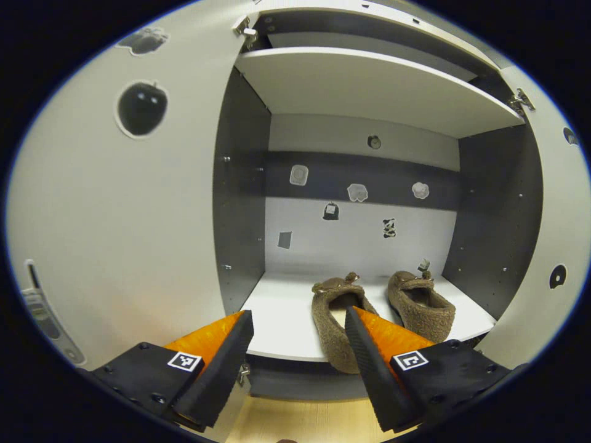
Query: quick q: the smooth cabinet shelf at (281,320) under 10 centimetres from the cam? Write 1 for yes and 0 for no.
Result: 0
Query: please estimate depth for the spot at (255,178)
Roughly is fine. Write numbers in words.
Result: Thirty-six centimetres
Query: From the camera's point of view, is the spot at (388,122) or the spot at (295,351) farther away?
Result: The spot at (388,122)
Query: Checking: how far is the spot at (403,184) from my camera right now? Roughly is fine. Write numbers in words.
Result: Forty centimetres
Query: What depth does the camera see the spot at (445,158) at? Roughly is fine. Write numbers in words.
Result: Thirty-seven centimetres
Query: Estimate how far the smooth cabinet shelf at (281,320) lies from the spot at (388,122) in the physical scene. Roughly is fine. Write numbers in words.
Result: Fifty-three centimetres
